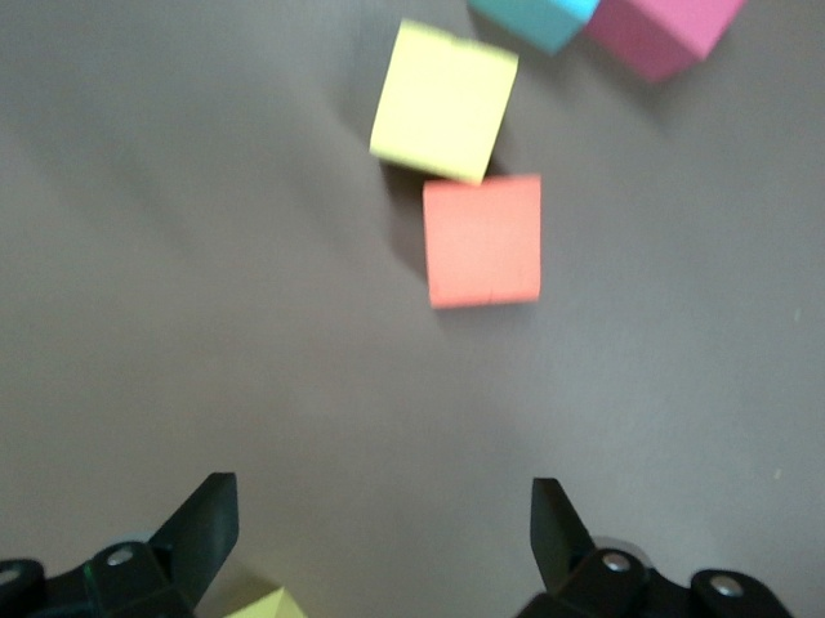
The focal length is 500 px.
The gripper's remaining advance to be level with the yellow block at (447,86) is 3.4in.
Centering the tool tip on the yellow block at (447,86) calls for a sideways translation of 1.0in to the right.
To point right at the light blue block at (548,25), I need to shift 3.1in to the right and 8.1in up.
Relative to where the jaws point in the wrist view, the pink block at (660,37) is 7.6in up.
